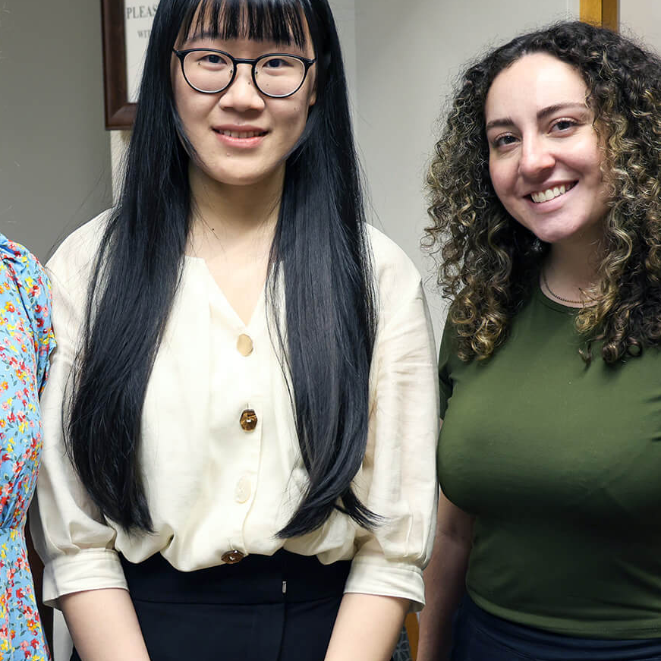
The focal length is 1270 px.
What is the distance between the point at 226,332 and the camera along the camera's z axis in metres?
1.34

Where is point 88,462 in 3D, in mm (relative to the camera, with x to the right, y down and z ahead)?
(-251, 137, 1297)

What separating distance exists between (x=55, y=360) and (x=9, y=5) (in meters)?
3.08

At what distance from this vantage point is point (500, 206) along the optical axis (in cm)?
148

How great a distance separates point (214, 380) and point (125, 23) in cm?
196

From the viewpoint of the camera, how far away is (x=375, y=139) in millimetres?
3011

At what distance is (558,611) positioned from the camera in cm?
134

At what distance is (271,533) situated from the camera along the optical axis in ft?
4.22

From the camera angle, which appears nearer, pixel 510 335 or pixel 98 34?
pixel 510 335

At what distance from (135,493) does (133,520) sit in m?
0.03

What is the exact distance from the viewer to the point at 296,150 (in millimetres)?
1402

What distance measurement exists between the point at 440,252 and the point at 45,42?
3014 millimetres

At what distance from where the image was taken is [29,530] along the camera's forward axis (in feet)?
4.50

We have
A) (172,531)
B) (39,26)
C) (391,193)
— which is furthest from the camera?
(39,26)

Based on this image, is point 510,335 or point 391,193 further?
point 391,193

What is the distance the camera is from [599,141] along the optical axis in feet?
4.41

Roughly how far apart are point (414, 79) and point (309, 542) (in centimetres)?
175

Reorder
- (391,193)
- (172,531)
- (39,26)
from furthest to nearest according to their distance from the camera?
(39,26)
(391,193)
(172,531)

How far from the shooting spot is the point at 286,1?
1.32 m

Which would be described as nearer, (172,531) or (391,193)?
(172,531)

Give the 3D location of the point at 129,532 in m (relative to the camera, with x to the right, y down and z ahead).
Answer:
(-0.21, 0.21, 1.31)

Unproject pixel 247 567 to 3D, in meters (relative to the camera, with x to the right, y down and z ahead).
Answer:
(-0.09, 0.25, 1.32)

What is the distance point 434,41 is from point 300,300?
159 centimetres
